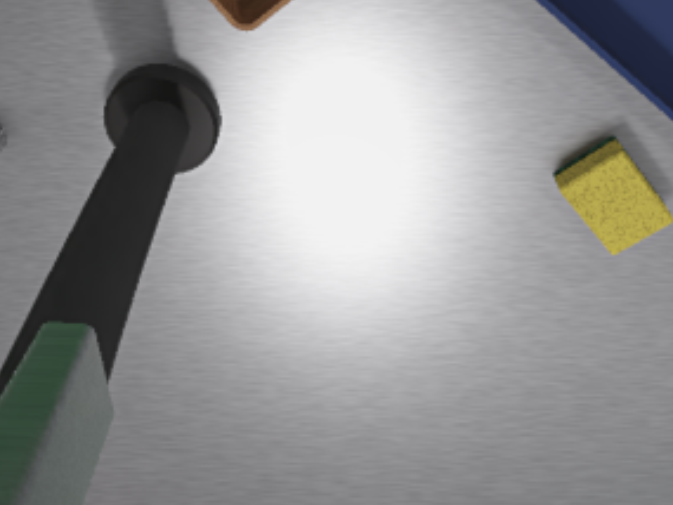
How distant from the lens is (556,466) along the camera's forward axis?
0.852 meters

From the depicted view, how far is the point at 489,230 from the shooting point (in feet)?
2.149

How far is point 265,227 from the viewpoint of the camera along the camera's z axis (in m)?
0.660

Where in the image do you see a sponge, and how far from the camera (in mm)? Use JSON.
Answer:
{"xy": [612, 197], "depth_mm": 598}

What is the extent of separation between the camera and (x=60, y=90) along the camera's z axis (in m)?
0.584

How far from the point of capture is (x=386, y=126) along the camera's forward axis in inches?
23.43

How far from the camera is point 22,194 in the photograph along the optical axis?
25.41 inches

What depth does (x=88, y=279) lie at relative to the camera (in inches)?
14.82
